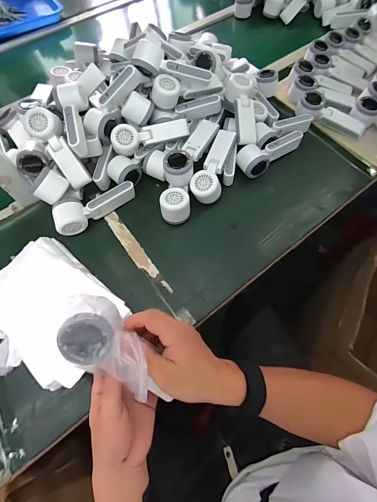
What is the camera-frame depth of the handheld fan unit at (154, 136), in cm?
60.4
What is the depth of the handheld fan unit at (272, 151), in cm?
61.6
